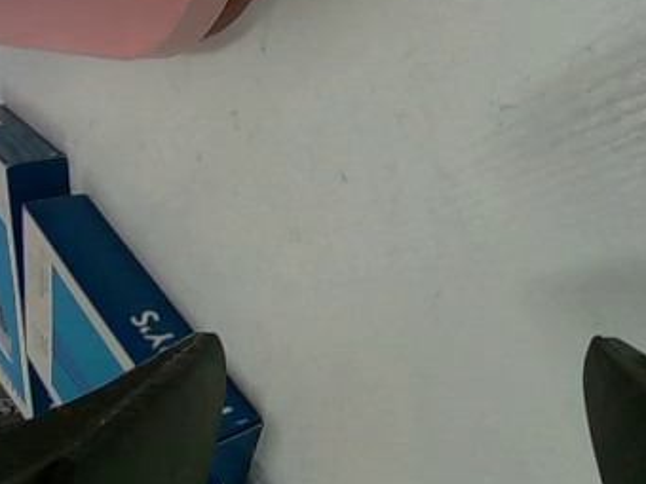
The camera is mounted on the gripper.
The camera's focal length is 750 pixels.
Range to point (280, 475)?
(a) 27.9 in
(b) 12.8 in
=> (b) 12.8 in
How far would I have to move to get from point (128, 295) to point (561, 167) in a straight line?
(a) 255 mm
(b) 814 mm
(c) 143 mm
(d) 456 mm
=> (a) 255 mm
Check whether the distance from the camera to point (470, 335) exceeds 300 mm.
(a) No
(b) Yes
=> (a) No
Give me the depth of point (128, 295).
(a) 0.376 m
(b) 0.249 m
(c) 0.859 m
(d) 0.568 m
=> (a) 0.376 m
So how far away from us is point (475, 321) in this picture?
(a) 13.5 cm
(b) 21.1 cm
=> (b) 21.1 cm
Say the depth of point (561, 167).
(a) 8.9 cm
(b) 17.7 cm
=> (b) 17.7 cm
